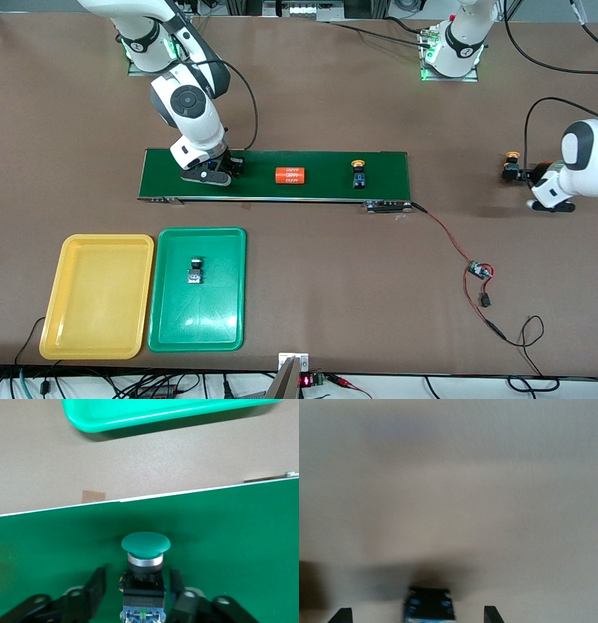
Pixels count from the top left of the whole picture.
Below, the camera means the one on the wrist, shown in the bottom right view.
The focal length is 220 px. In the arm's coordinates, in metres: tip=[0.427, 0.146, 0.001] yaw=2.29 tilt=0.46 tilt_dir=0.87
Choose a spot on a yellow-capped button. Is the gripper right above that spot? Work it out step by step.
Yellow-capped button: at (427, 620)
Going straight down, the gripper lands at: (419, 611)
Offset right in the picture ≈ 0.005 m
Offset up in the picture ≈ 0.012 m (as if seen from straight overhead; perspective puts the point's pixel below the landing spot)
Picture right, in the arm's axes = (cos(yaw), sin(yaw)) = (cos(2.29), sin(2.29)) = (-0.659, 0.752)
Picture up, in the arm's axes = (-sin(yaw), cos(yaw)) = (-0.752, -0.659)
Move = offset right × picture right + offset up × picture up = 0.005 × (-0.659, 0.752) + 0.012 × (-0.752, -0.659) = (-0.012, -0.004) m
Goal = tip + move = (0.427, 0.146) + (-0.012, -0.004) = (0.415, 0.142) m
Length of the move = √((-0.012)² + (-0.004)²) = 0.013 m
Lined up (within 0.02 m)? 0.013 < 0.02, so yes
